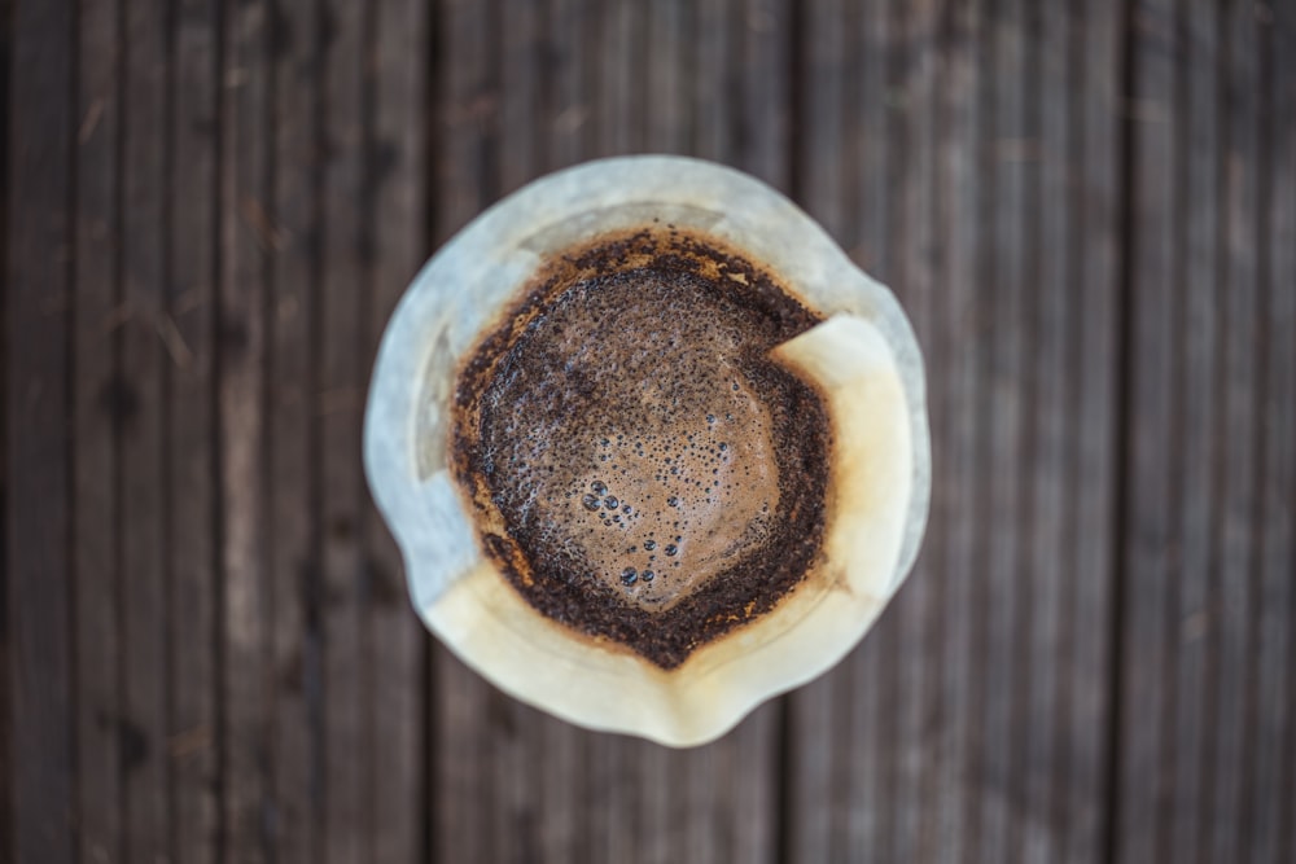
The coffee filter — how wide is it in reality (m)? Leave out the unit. 0.125
